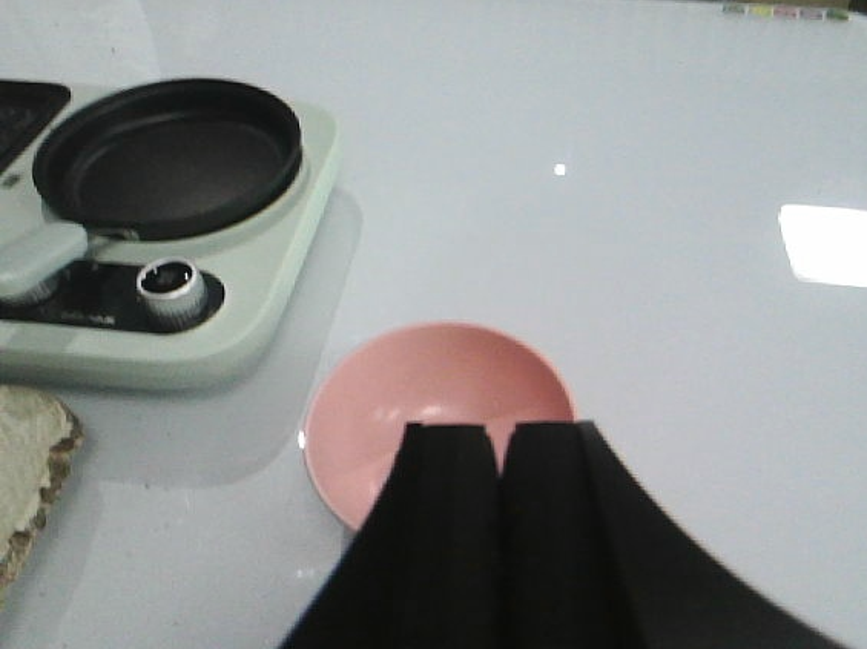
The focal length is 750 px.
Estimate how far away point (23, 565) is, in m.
0.377
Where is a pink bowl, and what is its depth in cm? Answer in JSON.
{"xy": [427, 373], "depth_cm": 42.5}
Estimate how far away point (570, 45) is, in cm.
75.9
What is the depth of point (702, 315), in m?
0.508
